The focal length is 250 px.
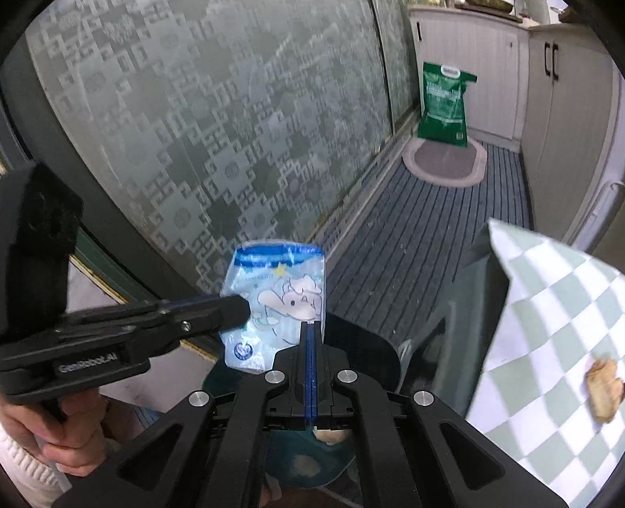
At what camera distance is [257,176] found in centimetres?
41.4

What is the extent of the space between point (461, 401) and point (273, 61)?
0.51m

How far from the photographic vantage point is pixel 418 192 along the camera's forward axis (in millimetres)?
843

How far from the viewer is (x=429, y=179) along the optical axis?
87.6 cm

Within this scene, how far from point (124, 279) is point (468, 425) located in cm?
34.5

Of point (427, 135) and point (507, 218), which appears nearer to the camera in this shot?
point (507, 218)

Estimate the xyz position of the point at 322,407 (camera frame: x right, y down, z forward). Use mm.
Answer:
(3, 49, 68)

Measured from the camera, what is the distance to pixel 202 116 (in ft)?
0.93

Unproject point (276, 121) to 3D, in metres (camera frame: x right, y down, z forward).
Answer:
(-0.065, -0.244, 0.402)

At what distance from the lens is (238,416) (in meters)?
0.06

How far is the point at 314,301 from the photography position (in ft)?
0.44

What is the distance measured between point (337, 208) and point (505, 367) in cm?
63.1

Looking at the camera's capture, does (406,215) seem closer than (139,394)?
No

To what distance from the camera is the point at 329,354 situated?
9.6 cm

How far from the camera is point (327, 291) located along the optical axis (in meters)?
0.68

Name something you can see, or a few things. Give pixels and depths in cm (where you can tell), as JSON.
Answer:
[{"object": "green-checked cloth", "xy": [550, 334]}, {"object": "open dark teal trash bin", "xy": [374, 354], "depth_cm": 32.0}, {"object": "blue-and-white cartoon snack pouch", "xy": [278, 298], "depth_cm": 13.9}, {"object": "brown food scrap", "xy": [604, 390]}, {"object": "patterned glass sliding door", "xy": [190, 134]}, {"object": "green bag", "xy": [444, 104], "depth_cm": 90.0}]

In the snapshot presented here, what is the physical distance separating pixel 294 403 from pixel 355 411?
0.066 ft

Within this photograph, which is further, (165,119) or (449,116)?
(449,116)
